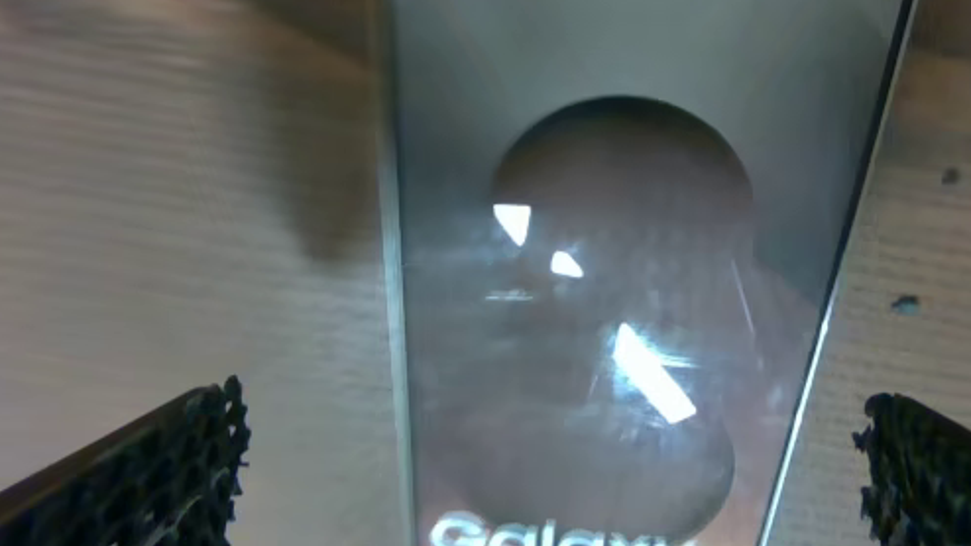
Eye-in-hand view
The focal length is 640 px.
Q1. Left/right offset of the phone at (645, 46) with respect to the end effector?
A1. Right: 1.3 centimeters

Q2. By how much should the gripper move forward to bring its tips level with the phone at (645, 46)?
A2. 3.3 centimeters

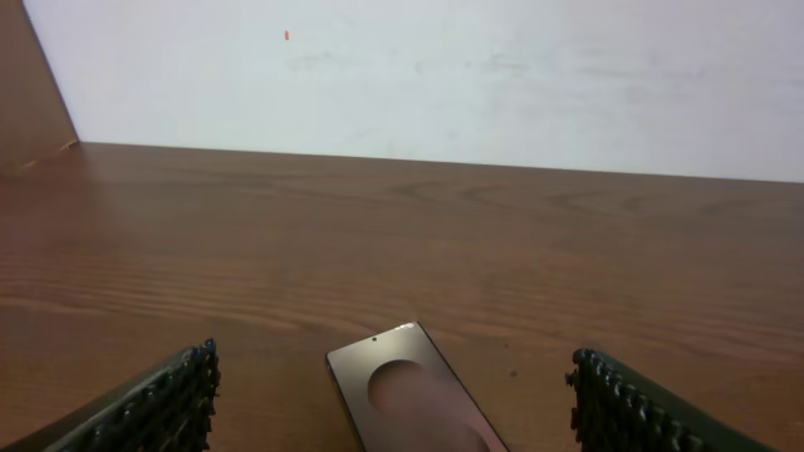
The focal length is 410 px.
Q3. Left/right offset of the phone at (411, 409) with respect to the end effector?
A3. Right: 0.4 centimeters

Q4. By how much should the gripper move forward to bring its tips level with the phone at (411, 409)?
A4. 10.8 centimeters

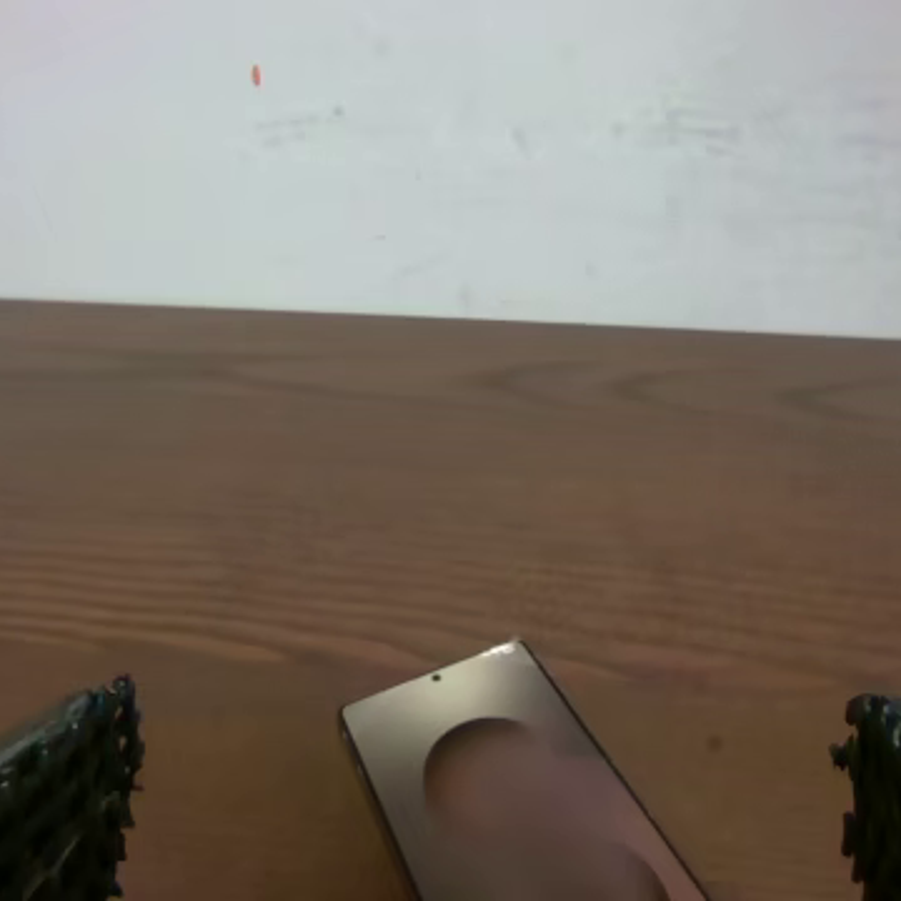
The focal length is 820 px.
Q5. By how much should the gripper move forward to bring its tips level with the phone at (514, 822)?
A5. 10.7 centimeters

